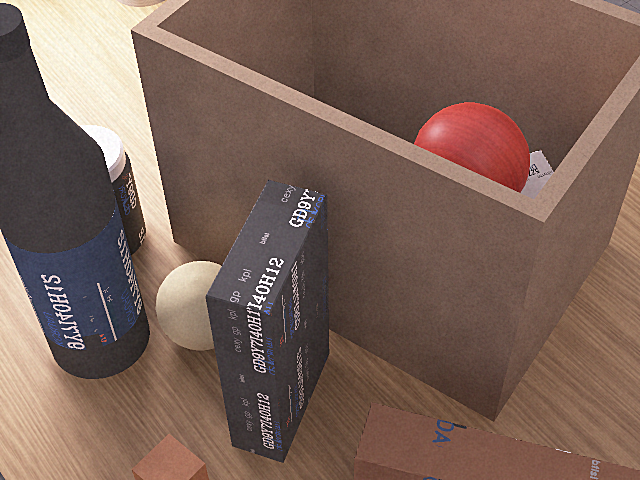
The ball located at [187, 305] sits 69.1 cm from the camera.
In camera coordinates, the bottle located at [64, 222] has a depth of 59.0 cm.
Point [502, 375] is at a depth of 64.9 cm.
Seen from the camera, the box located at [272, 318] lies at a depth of 54.7 cm.
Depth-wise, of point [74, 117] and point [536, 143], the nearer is point [536, 143].
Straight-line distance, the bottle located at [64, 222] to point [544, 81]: 35.8 cm.
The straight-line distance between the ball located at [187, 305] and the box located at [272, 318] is 16.0 cm.
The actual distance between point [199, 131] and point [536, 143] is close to 26.6 cm.
